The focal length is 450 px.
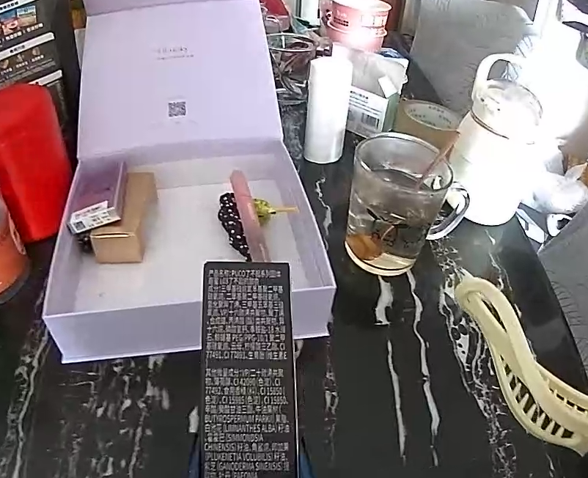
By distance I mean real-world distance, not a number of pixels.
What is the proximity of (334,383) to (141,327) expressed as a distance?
0.15m

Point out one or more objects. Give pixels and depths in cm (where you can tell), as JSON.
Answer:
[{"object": "glass mug", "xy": [397, 201]}, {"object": "pink stick", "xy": [250, 209], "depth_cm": 42.6}, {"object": "tan carton", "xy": [125, 227], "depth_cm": 38.8}, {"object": "purple packet", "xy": [99, 198], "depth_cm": 39.2}, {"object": "long black cosmetic box", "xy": [246, 465], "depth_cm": 9.9}, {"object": "open lilac gift box", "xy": [187, 245], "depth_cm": 42.9}]

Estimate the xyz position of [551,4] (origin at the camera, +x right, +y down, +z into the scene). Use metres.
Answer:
(1.136, -1.086, 1.550)

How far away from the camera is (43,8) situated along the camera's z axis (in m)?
0.40

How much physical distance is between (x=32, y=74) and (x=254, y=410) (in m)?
0.49

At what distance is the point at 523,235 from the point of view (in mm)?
507

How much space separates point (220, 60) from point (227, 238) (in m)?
0.22

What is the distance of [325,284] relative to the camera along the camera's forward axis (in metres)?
0.35

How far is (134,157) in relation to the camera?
1.511ft

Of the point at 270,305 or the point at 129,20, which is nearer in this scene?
the point at 270,305

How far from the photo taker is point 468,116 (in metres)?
0.46

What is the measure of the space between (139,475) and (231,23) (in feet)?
1.67

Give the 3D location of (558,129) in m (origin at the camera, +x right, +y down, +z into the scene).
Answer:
(1.347, -0.621, 1.980)

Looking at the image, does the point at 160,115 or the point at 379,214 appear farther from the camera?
the point at 160,115

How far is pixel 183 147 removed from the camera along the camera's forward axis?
0.47 meters

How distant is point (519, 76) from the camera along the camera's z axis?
60.8 centimetres

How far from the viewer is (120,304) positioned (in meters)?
0.37

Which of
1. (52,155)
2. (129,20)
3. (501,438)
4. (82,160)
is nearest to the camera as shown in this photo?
(501,438)
